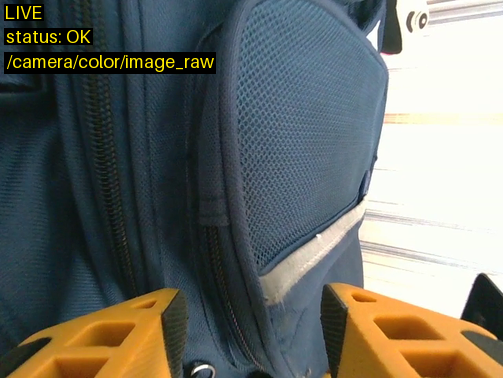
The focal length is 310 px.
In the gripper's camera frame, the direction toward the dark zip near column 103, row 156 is up.
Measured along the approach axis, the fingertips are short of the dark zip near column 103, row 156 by 0.6 cm.
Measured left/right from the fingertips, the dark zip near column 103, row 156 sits 3.9 cm to the left.
